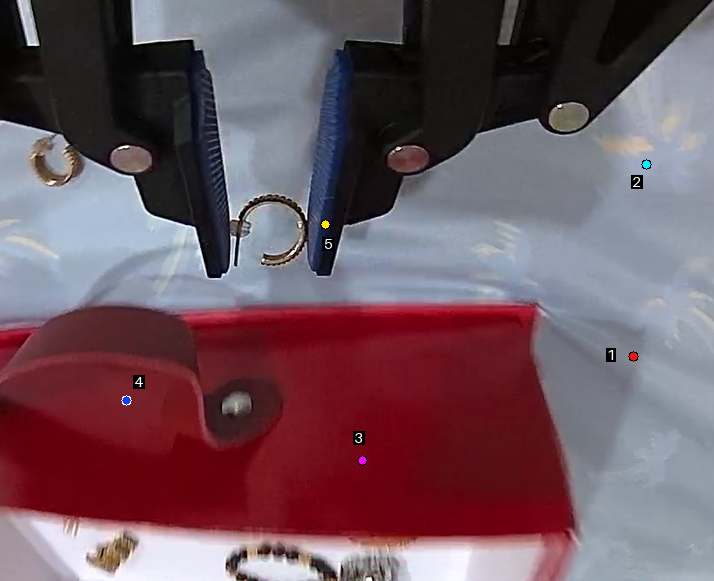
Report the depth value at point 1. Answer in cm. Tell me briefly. 19.3 cm, roughly.
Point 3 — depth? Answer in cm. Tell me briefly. Somewhere near 13.5 cm.
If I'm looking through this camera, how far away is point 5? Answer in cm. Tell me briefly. That's 9.9 cm.
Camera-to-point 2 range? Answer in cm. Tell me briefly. It's about 15.2 cm away.
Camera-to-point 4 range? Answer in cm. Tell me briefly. 15.7 cm from the camera.
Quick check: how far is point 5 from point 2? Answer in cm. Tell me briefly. Best guess: 11.6 cm.
